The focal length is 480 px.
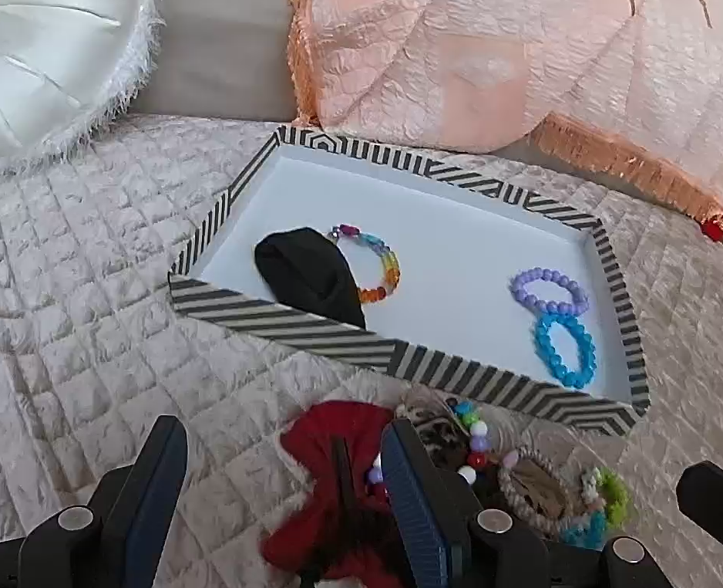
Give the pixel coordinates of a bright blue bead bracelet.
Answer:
[566, 349]

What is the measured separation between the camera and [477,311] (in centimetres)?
35.1

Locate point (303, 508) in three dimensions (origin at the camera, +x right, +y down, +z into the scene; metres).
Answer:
(-0.026, 0.106, 0.218)

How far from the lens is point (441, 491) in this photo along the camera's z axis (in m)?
0.088

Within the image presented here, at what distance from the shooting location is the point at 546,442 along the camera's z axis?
0.924 feet

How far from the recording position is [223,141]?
49.0cm

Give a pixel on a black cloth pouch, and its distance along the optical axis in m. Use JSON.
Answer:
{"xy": [311, 276], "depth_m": 0.285}

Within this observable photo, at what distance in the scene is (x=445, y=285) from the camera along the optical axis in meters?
0.364

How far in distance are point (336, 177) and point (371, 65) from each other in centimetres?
14.9

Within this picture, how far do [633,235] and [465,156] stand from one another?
22.5 cm

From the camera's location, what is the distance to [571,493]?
0.250 metres

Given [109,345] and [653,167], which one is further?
[653,167]

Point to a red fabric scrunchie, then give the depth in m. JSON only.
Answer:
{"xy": [334, 500], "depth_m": 0.214}

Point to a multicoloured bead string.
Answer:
(478,444)

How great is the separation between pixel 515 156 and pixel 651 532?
45.3 centimetres

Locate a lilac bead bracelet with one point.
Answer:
(550, 292)

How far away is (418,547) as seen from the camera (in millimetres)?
84

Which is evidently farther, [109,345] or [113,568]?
[109,345]

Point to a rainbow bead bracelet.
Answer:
(377, 274)

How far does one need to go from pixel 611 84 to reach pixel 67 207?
1.995 feet

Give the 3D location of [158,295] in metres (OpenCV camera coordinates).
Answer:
(-0.142, 0.000, 0.312)

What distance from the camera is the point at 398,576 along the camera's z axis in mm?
191

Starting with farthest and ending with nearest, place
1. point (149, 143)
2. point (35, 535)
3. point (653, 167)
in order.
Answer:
point (653, 167) → point (149, 143) → point (35, 535)
